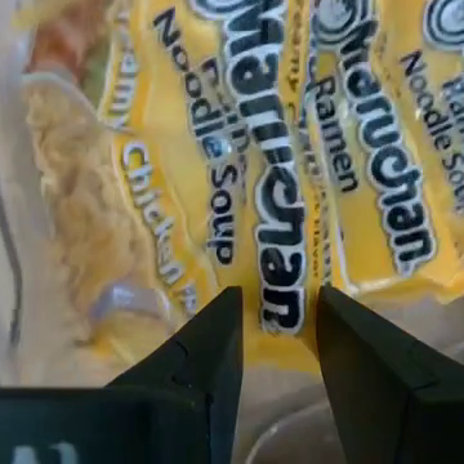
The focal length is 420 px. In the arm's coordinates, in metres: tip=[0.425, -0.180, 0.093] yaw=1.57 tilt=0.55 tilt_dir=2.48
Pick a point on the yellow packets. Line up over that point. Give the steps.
Yellow packets: pixel (342, 142)
Going straight down, the gripper lands at: (283, 305)
Offset right in the image ≈ 0.022 m
Offset up in the image ≈ 0.047 m
Image right, in the arm's axes = (cos(yaw), sin(yaw)) = (cos(1.57), sin(1.57)) = (0.001, 1.000)
Image up, in the arm's axes = (-sin(yaw), cos(yaw)) = (-1.000, 0.001)
Move = offset right × image right + offset up × image up = 0.022 × (0.001, 1.000) + 0.047 × (-1.000, 0.001) = (-0.047, 0.022) m
Target = tip + move = (0.425, -0.180) + (-0.047, 0.022) = (0.378, -0.158) m
Distance to move = √((-0.047)² + 0.022²) = 0.052 m
Lined up before moving (within 0.02 m)? 0.052 ≥ 0.02, so no
